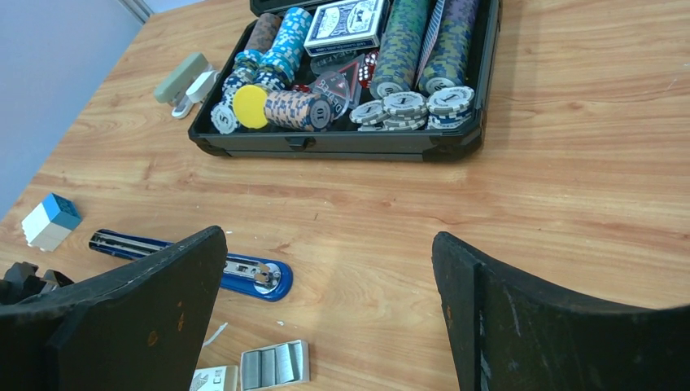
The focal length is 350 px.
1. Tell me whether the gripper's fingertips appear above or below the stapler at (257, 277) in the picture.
above
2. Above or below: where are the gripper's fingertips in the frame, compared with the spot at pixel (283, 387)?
above
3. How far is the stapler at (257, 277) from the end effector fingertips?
17.9 centimeters
